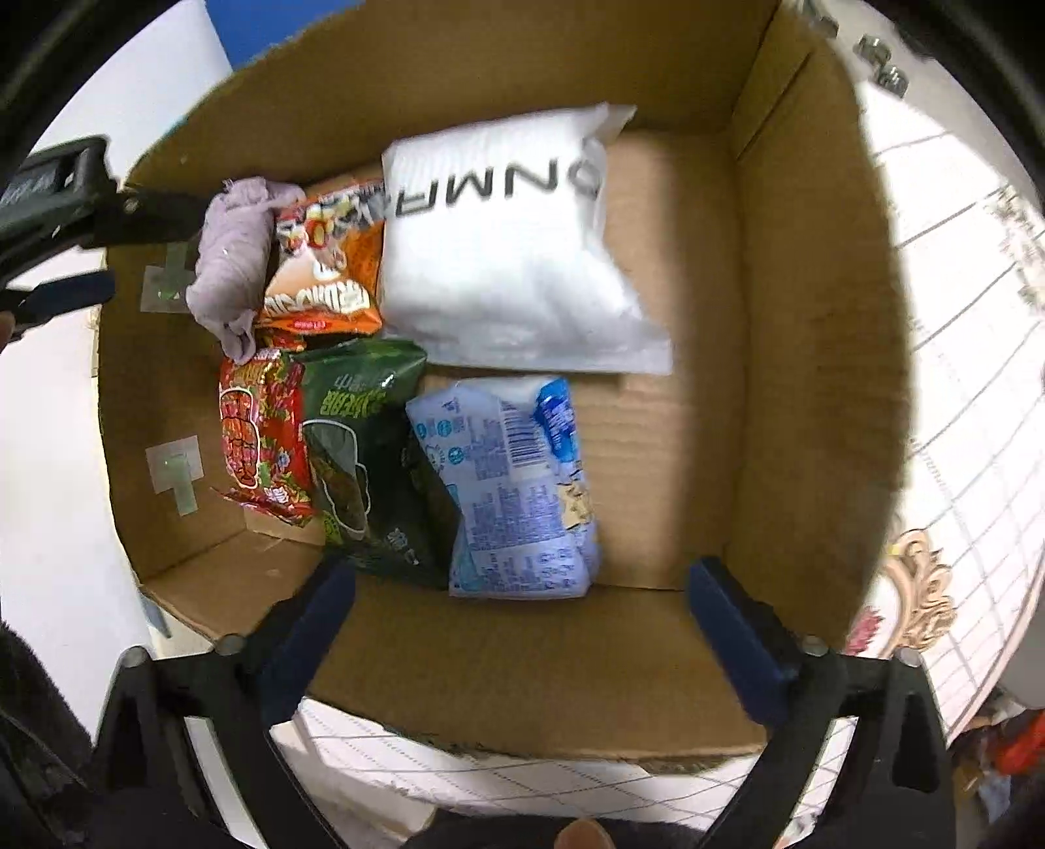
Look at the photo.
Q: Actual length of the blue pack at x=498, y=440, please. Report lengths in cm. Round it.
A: 9 centimetres end to end.
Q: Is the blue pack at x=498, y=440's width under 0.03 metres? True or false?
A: false
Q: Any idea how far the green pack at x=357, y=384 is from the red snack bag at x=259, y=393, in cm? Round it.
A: 7 centimetres or so.
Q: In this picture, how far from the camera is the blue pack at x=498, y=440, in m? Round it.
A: 0.16 metres, roughly.
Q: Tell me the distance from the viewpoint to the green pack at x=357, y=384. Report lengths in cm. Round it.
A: I'd estimate 16 centimetres.
